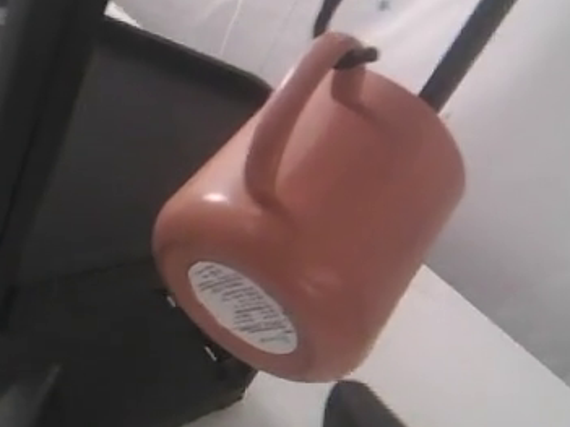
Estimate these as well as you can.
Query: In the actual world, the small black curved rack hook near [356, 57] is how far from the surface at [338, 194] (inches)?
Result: 1.8 in.
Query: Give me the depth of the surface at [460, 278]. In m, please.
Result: 0.807 m.
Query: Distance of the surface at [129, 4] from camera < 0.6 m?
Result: No.
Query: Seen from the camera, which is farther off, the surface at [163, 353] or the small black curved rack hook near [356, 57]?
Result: The surface at [163, 353].
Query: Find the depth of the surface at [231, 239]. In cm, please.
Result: 25.4 cm.
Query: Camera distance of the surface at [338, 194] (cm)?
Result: 26.5 cm.
